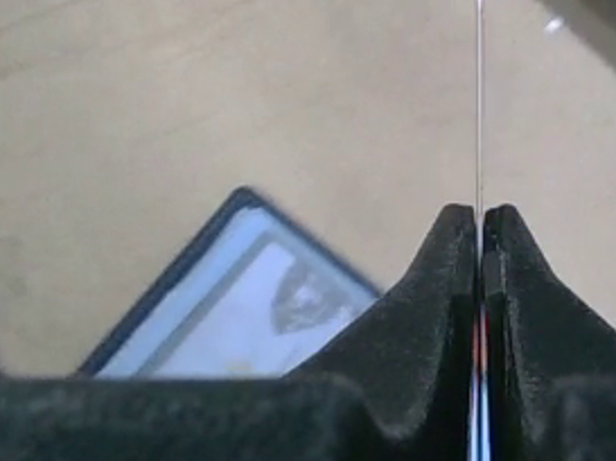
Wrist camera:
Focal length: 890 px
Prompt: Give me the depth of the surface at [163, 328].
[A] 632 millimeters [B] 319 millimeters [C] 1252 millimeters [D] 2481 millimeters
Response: [B] 319 millimeters

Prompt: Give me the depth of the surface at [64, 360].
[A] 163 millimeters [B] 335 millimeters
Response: [B] 335 millimeters

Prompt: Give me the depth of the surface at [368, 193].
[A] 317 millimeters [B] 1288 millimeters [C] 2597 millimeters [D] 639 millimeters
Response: [A] 317 millimeters

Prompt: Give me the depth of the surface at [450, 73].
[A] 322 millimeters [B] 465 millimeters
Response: [A] 322 millimeters

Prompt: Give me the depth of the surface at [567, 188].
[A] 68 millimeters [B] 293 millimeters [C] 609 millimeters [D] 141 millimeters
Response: [B] 293 millimeters

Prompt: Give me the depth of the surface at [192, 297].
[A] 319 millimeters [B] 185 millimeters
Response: [A] 319 millimeters

